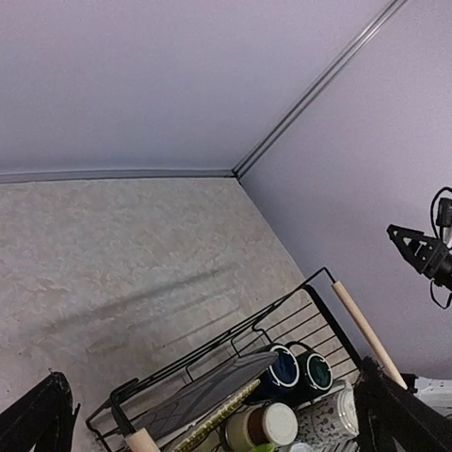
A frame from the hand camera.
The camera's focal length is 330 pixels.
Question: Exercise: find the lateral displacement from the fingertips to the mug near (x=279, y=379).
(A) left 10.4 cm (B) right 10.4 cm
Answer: B

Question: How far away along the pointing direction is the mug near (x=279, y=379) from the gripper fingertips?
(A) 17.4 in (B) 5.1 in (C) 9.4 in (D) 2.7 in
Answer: C

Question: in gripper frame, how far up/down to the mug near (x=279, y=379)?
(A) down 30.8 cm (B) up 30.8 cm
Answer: A

